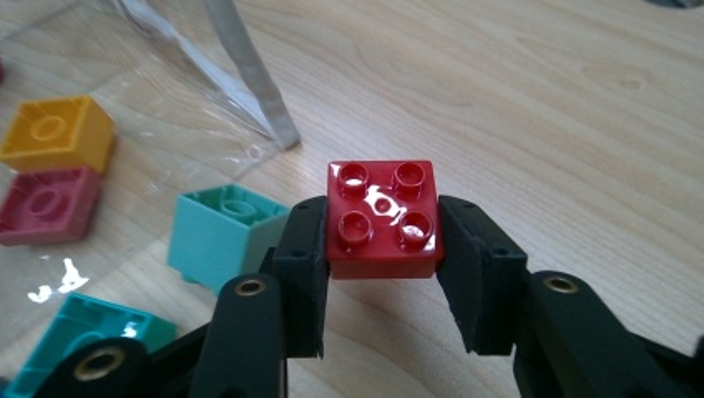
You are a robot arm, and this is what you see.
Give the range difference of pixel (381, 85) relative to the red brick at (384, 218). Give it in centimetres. Roughly 9.5 cm farther from the camera.
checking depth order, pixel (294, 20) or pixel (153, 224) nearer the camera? It looks like pixel (153, 224) is nearer.
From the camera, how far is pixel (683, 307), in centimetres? Roughly 13.1 cm from the viewpoint.
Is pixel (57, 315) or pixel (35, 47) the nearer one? Pixel (57, 315), I think.
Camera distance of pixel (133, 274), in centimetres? The camera is 14.6 cm from pixel (133, 274).
